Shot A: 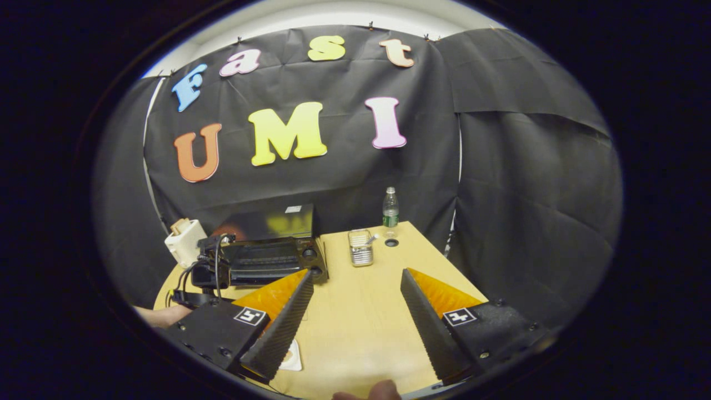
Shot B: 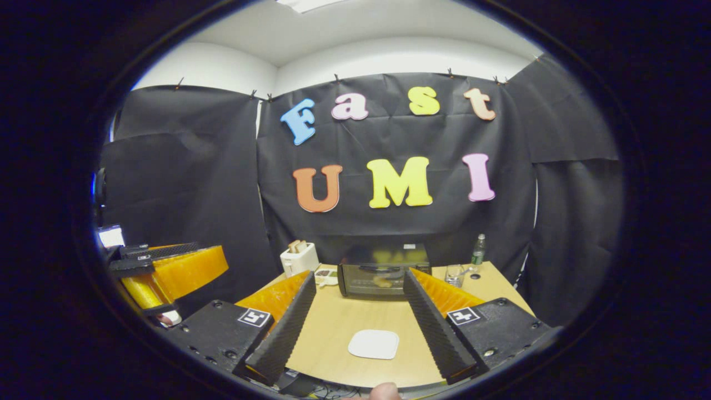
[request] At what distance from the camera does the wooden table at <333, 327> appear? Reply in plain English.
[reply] The wooden table at <333, 327> sits about 452 mm away.
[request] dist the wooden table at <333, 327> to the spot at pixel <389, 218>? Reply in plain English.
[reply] My estimate is 696 mm.
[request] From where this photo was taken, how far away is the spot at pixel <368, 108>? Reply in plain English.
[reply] Approximately 963 mm.
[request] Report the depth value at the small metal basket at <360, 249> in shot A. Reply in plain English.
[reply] 538 mm from the camera.
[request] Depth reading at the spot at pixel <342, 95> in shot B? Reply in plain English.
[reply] Depth: 983 mm.
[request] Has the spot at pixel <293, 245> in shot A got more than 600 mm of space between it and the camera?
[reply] No.
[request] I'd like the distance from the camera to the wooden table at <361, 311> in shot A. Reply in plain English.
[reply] Looks like 368 mm.
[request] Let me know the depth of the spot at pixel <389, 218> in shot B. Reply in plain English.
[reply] Its depth is about 979 mm.
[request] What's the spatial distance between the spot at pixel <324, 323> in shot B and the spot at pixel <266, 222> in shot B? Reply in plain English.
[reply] About 800 mm apart.
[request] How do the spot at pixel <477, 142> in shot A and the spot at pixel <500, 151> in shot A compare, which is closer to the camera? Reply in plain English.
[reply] I'd say the spot at pixel <500, 151> in shot A.
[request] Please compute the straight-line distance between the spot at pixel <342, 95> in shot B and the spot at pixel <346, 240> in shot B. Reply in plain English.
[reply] Around 1073 mm.
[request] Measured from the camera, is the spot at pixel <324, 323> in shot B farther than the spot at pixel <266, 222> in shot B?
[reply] No.
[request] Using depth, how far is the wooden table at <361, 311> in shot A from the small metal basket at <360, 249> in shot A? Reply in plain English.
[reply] Roughly 222 mm.
